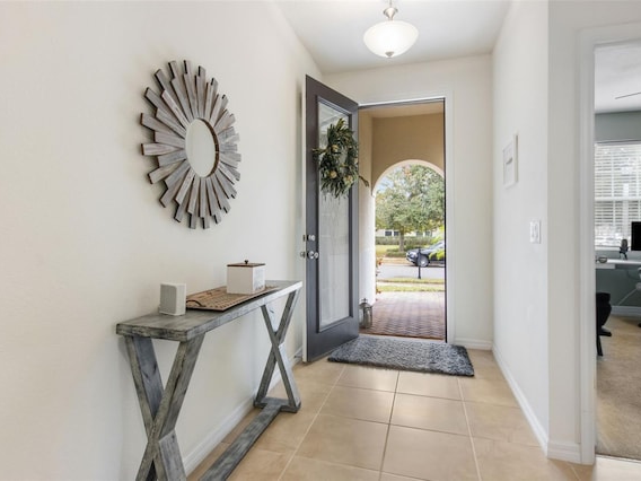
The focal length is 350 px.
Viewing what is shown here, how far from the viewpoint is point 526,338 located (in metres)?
2.11

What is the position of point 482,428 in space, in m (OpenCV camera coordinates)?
(0.90, 1.05, 1.94)

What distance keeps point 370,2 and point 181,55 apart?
5.18 ft

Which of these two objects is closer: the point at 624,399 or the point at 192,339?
the point at 192,339

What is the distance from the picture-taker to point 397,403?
224cm

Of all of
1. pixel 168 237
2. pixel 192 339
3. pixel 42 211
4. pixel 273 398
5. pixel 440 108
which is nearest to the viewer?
pixel 42 211

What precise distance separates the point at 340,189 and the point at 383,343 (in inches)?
59.7

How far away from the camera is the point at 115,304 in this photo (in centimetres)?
122

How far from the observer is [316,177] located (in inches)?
117

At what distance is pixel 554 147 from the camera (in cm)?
168

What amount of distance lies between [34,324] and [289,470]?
1.24 meters

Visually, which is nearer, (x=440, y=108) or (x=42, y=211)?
(x=42, y=211)

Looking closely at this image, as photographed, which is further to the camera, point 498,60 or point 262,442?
point 498,60

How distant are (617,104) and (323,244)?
415 cm

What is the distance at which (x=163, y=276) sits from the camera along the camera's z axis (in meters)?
1.46

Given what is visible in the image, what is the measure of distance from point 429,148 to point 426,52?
2.83 metres

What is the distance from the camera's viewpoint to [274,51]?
253 cm

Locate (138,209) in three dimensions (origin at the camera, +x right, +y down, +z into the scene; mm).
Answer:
(-691, -118, 1325)

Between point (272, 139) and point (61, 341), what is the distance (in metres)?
1.85

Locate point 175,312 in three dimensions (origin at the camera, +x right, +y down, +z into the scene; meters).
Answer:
(-0.54, 0.27, 1.31)

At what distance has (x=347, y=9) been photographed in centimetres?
254

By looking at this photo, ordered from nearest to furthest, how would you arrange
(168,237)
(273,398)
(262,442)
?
(168,237), (262,442), (273,398)

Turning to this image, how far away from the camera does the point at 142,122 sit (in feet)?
4.29
